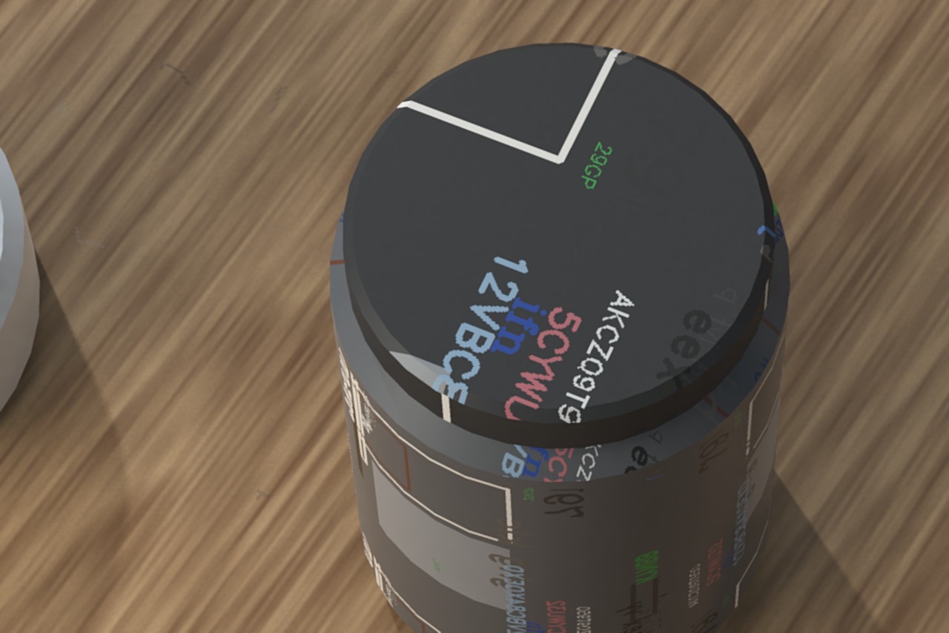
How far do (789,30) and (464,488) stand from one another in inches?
7.96

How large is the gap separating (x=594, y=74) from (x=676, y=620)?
0.411 feet

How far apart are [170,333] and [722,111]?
17.7 cm

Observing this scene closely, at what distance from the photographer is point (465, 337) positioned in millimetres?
752

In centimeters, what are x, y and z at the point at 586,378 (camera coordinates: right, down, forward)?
(2.1, 1.1, 74.8)

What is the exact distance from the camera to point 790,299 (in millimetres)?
901

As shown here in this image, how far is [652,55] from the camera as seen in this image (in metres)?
0.931

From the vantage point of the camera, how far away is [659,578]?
0.811 metres

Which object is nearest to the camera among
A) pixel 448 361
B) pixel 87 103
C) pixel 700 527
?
pixel 448 361

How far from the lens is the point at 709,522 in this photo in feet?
2.635

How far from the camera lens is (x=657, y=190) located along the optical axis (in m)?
0.765

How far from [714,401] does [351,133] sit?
0.185m

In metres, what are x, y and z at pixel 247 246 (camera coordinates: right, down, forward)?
(-0.051, -0.016, 0.911)

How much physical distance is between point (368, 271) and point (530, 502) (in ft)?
0.178

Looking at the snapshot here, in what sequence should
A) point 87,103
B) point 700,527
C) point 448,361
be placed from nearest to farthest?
point 448,361 → point 700,527 → point 87,103

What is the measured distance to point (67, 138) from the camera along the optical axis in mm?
925

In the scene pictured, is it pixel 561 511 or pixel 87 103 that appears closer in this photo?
pixel 561 511

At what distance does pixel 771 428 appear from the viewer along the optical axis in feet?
2.652

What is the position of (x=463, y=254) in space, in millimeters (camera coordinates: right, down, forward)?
(-2, -12, 760)

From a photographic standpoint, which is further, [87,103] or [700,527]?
[87,103]

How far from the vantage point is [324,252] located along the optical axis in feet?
2.985

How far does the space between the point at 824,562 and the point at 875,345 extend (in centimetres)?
5.4
